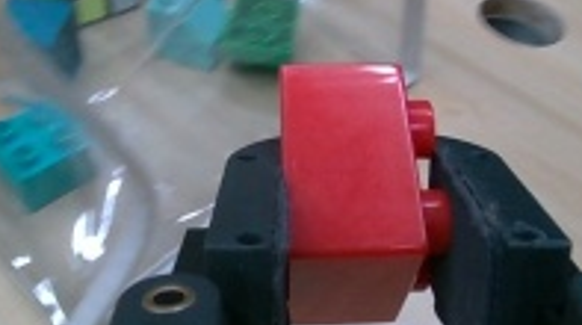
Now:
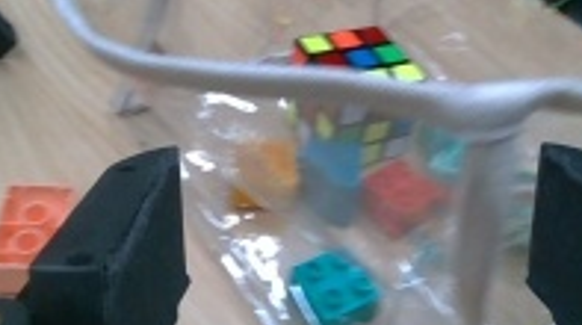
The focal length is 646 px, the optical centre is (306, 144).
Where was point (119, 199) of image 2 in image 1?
on the gripper
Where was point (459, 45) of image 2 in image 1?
out of view
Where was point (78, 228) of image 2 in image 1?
on the gripper
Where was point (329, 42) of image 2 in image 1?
out of view
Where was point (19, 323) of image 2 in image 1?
on the gripper
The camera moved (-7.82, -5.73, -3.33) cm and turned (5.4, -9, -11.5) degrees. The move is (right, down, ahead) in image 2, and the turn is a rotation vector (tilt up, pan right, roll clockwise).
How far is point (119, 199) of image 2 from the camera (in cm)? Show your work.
In image 1: it moves with the camera, so can't triangulate
Depth ~ 8.0 cm
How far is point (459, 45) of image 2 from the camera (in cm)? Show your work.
In image 1: out of view, so can't triangulate
Depth ~ 47.5 cm
